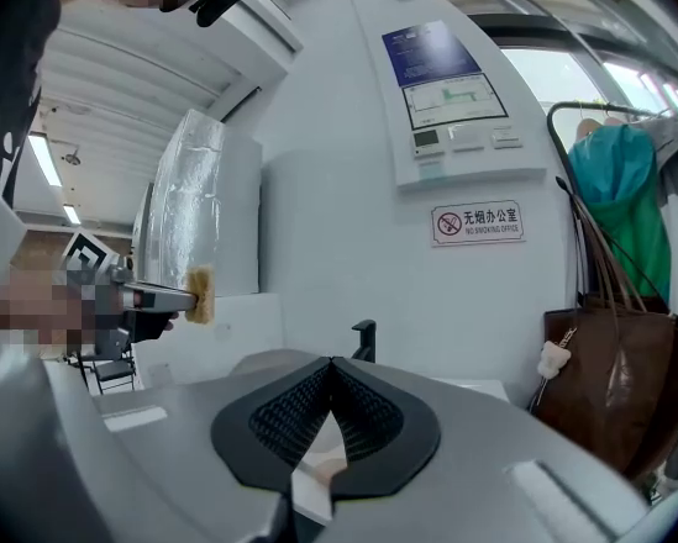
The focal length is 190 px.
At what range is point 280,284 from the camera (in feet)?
2.394

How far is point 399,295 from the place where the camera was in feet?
1.710

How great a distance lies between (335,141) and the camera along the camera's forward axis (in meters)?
0.629

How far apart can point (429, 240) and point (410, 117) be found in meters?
0.392

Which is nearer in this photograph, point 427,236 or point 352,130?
point 427,236

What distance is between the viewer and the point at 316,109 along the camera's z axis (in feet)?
2.230

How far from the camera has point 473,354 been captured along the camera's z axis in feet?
1.368

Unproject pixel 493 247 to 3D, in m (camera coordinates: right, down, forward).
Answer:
(0.400, -0.061, 0.404)

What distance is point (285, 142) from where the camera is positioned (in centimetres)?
75.5

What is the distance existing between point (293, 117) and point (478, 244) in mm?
961

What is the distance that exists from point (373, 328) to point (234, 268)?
20.22 inches

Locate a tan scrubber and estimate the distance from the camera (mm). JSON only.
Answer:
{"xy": [203, 294], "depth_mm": 227}

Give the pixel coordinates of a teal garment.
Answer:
(619, 175)

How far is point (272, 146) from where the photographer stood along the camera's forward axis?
0.800 m

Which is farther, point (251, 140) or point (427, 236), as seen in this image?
point (251, 140)

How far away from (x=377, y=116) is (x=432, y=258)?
0.538 metres

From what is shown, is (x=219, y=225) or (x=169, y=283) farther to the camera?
(x=219, y=225)

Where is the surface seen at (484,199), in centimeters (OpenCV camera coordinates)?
(39.3, -19.2, 41.1)

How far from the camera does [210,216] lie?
0.537 m
